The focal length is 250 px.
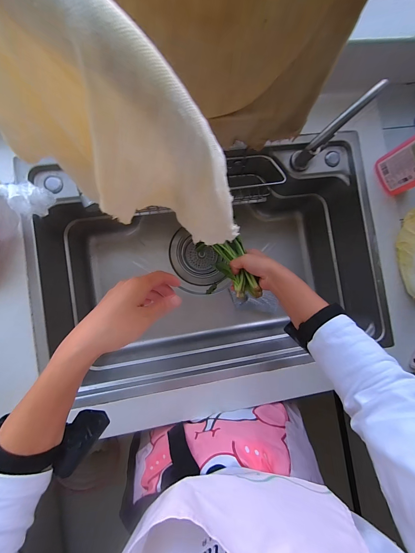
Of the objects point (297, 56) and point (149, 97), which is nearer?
point (149, 97)

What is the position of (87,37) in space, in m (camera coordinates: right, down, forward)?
(-0.051, -0.102, 0.105)

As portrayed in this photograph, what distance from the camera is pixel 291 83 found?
363mm

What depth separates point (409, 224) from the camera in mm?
503

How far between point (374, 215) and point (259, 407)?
46.5cm

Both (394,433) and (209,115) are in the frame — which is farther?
(209,115)

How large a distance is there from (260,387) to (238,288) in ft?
0.965

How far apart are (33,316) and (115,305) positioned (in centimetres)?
27.2

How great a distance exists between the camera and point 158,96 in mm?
126

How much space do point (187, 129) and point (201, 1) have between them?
23.5 centimetres

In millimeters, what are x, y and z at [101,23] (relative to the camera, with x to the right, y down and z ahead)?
(-45, -107, 104)

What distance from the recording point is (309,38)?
12.32 inches

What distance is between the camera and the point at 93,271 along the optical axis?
25.04 inches

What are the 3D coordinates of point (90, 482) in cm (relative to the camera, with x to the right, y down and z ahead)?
(-48.8, 86.2, 102.7)

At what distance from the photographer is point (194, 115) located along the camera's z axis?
144mm

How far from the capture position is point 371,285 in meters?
0.523

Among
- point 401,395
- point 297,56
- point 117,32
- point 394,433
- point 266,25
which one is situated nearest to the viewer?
point 117,32

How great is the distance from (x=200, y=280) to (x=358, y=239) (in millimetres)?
401

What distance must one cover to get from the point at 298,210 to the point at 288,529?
67.5 cm

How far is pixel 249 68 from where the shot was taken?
0.330 metres

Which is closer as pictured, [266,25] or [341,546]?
[341,546]

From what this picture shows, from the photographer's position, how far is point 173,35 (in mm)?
285

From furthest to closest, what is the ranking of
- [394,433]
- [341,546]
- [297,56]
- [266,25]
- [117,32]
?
1. [297,56]
2. [266,25]
3. [394,433]
4. [341,546]
5. [117,32]
